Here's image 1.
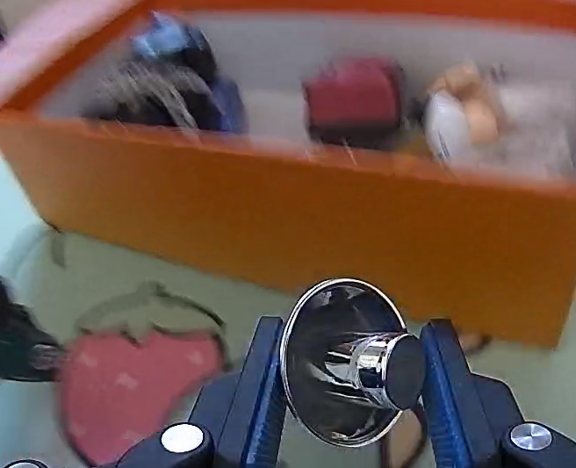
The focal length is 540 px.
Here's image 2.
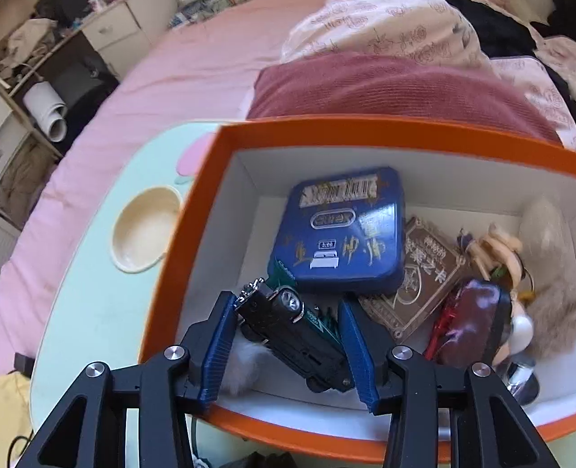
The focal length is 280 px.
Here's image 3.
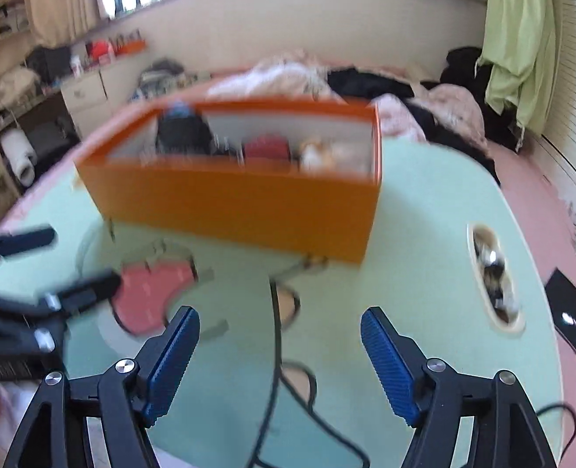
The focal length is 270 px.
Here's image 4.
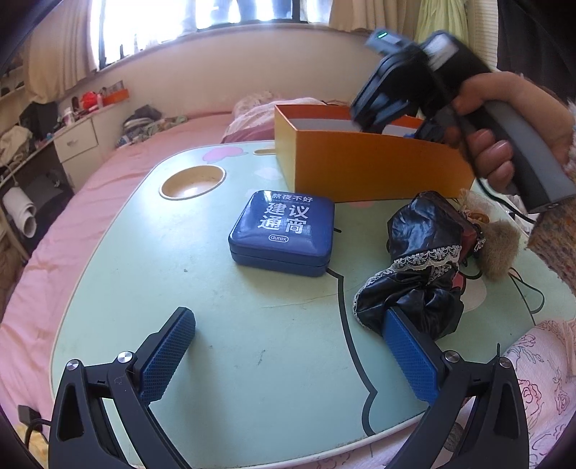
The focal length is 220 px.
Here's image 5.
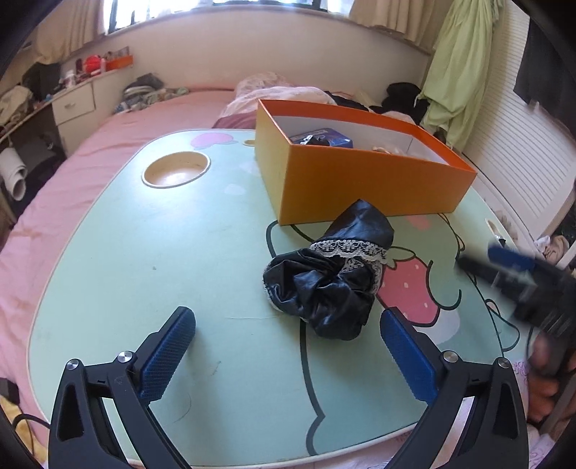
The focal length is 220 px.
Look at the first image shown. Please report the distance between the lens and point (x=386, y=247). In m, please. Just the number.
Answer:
0.154
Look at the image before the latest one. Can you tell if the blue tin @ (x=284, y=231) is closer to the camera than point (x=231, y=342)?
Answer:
No
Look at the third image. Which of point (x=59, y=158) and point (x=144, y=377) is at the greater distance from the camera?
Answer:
point (x=59, y=158)
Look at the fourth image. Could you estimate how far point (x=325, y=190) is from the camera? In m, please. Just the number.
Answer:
0.179
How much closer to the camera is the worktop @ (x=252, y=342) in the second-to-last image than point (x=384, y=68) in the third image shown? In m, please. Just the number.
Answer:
0.929
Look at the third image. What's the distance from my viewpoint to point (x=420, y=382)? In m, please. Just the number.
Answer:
0.065
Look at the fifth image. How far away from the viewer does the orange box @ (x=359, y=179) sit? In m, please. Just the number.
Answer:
0.160
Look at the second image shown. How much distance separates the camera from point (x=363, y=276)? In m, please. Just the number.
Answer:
0.106
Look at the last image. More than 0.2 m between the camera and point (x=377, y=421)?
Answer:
No
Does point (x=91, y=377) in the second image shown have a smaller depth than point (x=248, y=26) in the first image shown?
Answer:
Yes
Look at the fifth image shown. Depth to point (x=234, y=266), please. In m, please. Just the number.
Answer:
0.148
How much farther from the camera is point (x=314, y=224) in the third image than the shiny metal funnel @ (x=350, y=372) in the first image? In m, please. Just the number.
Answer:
0.055
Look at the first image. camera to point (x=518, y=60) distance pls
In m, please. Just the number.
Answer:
0.212
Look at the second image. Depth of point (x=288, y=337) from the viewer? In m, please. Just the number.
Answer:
0.100
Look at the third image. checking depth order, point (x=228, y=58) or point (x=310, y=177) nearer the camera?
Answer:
point (x=310, y=177)
